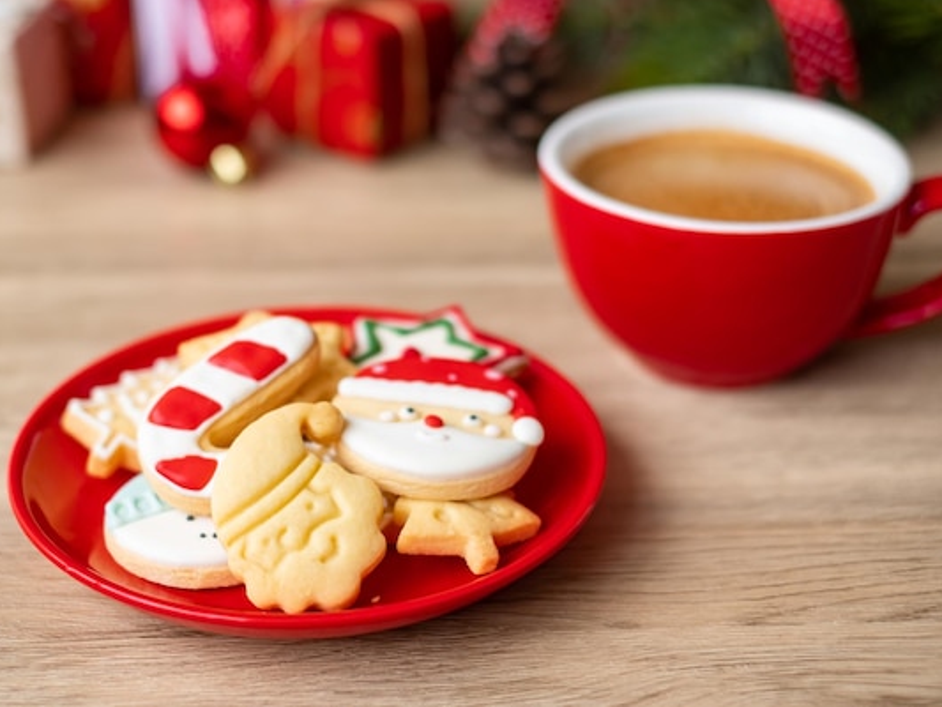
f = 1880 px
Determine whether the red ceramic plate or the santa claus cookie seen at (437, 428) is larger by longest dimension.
The red ceramic plate.
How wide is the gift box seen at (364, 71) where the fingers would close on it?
6.7 cm.
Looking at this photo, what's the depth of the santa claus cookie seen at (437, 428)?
47.5 cm.
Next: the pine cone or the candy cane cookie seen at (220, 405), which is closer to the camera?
The candy cane cookie.
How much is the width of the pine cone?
5.0 cm.
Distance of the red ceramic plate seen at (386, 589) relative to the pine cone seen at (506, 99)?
29.3 cm.
